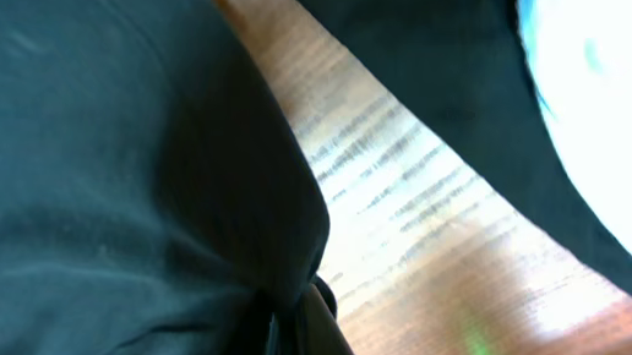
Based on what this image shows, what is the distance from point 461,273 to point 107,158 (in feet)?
0.477

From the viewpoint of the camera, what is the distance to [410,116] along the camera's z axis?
132 mm

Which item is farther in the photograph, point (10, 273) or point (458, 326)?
point (458, 326)

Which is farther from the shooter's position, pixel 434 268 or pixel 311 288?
pixel 434 268

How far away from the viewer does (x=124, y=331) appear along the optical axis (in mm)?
176

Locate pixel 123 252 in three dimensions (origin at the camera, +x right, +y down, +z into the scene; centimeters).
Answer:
(-7.5, 2.9, 15.1)

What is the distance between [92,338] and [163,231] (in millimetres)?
77

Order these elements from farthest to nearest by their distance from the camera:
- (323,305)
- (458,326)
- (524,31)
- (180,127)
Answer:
(458,326) > (180,127) > (524,31) > (323,305)

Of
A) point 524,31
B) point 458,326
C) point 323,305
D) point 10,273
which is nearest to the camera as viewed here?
point 323,305

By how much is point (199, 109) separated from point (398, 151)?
0.225ft

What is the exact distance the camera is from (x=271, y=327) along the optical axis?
70mm

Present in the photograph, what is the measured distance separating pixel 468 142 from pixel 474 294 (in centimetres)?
7.7

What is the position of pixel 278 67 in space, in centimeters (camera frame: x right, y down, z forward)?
(-1.2, -3.4, 12.1)

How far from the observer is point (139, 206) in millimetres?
142

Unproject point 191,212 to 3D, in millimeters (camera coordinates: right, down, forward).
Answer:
(-46, 13, 145)

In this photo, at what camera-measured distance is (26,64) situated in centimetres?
11.4

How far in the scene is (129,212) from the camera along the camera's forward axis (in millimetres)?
143

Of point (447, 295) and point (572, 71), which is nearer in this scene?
point (572, 71)

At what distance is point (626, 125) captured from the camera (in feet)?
0.399

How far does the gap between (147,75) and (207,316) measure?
4.10 inches

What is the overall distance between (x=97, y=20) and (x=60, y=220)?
0.079 meters

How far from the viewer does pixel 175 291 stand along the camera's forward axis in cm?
16.2

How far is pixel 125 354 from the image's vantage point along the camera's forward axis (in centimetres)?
18.2
